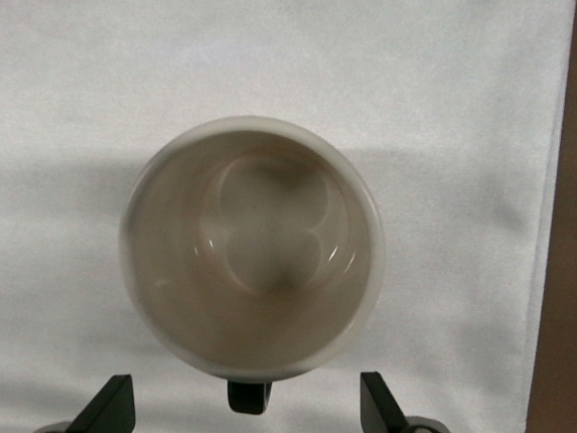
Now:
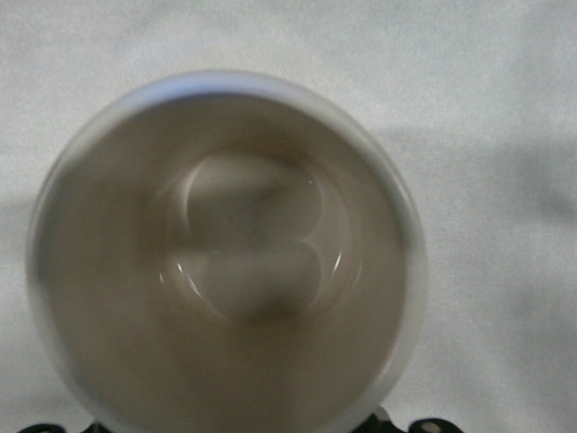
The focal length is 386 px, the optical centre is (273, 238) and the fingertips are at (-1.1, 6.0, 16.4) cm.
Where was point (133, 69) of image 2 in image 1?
[183, 64]
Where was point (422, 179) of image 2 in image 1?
[405, 179]
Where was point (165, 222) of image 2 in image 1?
[202, 205]
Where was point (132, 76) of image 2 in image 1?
[182, 71]
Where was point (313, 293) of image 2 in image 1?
[312, 272]
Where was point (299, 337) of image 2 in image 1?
[297, 303]
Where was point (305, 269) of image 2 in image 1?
[309, 253]
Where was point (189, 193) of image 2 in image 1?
[223, 183]
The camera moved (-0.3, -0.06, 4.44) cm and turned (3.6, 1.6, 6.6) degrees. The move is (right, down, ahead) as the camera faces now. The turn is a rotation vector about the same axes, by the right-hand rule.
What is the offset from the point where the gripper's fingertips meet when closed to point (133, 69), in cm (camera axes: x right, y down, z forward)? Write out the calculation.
Same point in image 1: (183, 64)
Lens distortion: small
With the camera's turn undone = (183, 64) rotated by (-3.6, -1.6, -6.6) degrees = (156, 103)
Shift in y = 103 - 69 = 34 px
Pixels from centre = 103 - 238 = -135 px
Depth = (focal length * move down - pixels from centre * move ahead) / shift = (386 * (-0.06) - (-135) * 4.44) / 34 = (-23.16 - (-599.4)) / 34 = 576.24 / 34 = 16.9 cm
Right of the camera = (x - centre x) * depth / focal length = (133 - 273) * 16.9 / 386 = -6.1 cm
Down from the camera = (y - centre y) * depth / focal length = (69 - 238) * 16.9 / 386 = -7.4 cm
From the fingertips = (right, down, depth) - fingertips = (-6.1, -7.4, 16.9) - (-1.1, 6.0, 16.4) = (-5.0, -13.4, 0.5) cm
Between the fingers? no
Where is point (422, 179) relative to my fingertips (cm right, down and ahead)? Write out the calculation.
Same point in image 1: (405, 179)
Lens distortion: small
With the camera's turn undone = (405, 179) rotated by (-3.6, -1.6, -6.6) degrees = (386, 190)
Shift in x = 386 - 422 = -36 px
Pixels from centre = 386 - 273 = 113 px
Depth = (focal length * move right - pixels from centre * move ahead) / shift = (386 * (-0.3) - 113 * 4.44) / (-36) = (-115.8 - 501.72) / (-36) = -617.52 / (-36) = 17.2 cm
Right of the camera = (x - centre x) * depth / focal length = (422 - 273) * 17.2 / 386 = 6.6 cm
Down from the camera = (y - centre y) * depth / focal length = (179 - 238) * 17.2 / 386 = -2.6 cm
From the fingertips = (right, down, depth) - fingertips = (6.6, -2.6, 17.2) - (-1.1, 6.0, 16.4) = (7.7, -8.6, 0.8) cm
Between the fingers? no
